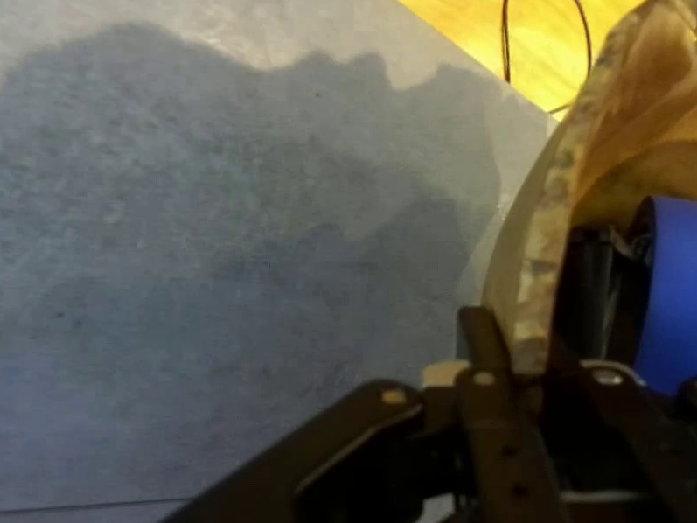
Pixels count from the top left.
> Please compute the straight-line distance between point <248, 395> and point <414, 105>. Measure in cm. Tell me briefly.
Between point <248, 395> and point <414, 105>, the distance is 15.2 centimetres.
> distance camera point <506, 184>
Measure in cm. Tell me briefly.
The camera depth at point <506, 184> is 35.7 centimetres.
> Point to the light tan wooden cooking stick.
I can't answer that: there isn't a light tan wooden cooking stick in the photo.
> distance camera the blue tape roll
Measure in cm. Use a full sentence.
The blue tape roll lies at roughly 17.9 centimetres from the camera.
